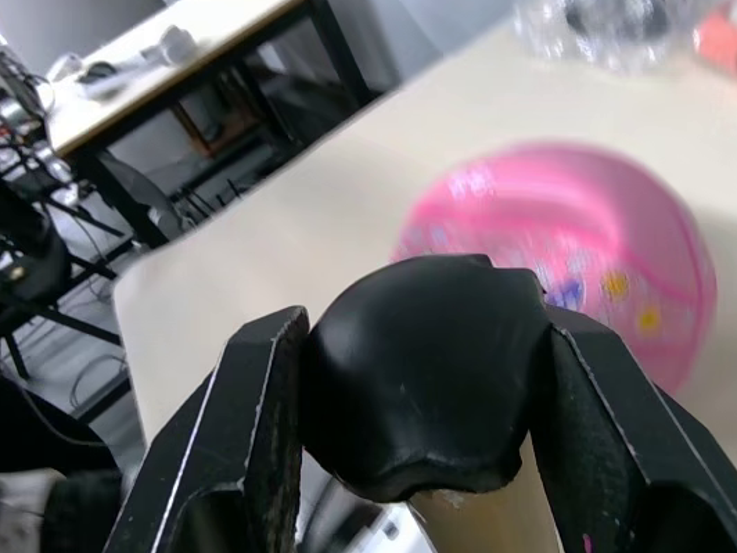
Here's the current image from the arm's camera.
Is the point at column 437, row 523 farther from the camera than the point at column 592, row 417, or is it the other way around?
the point at column 437, row 523
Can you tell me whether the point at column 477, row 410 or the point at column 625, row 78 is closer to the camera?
the point at column 477, row 410
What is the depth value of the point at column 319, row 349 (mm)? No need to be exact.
87 millimetres
